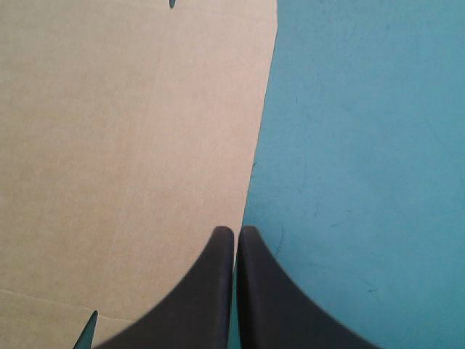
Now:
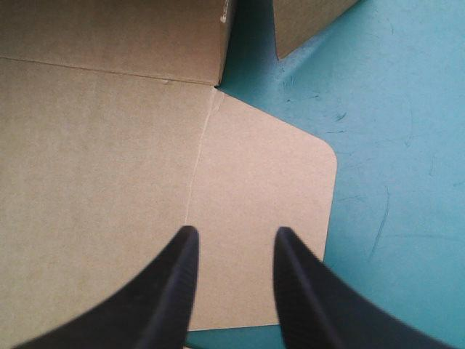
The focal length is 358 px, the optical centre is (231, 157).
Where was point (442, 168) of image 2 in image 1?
[323, 211]
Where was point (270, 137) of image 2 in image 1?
[194, 176]
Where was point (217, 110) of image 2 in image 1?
[151, 149]
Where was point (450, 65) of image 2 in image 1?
[335, 132]
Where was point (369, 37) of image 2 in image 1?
[278, 102]
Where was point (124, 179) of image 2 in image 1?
[59, 205]
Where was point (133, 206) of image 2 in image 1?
[66, 231]
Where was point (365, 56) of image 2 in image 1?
[274, 117]
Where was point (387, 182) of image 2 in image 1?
[283, 220]
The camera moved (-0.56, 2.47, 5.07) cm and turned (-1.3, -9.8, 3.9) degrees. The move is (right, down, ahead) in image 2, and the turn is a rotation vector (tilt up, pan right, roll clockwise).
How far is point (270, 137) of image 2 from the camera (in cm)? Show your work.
Match in image 1: (194, 176)
Lens distortion: small
With the camera's turn undone = (194, 176) rotated by (1.3, 9.8, -3.9) degrees = (256, 168)
Parallax in y = 168 − 137 = 31 px
Pixels from centre = 168 − 157 = 11 px
Depth = (focal length × move down − pixels from centre × move ahead) / parallax = (358 × 2.47 − 11 × 5.07) / 31 = (884.26 − 55.77) / 31 = 828.49 / 31 = 26.7 cm
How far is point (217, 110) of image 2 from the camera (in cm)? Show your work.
Match in image 1: (151, 149)
Lens distortion: small
With the camera's turn undone = (151, 149) rotated by (1.3, 9.8, -3.9) degrees = (213, 144)
Parallax in y = 144 − 110 = 34 px
Pixels from centre = 144 − 157 = -13 px
Depth = (focal length × move down − pixels from centre × move ahead) / parallax = (358 × 2.47 − (-13) × 5.07) / 34 = (884.26 − (-65.91)) / 34 = 950.17 / 34 = 27.9 cm
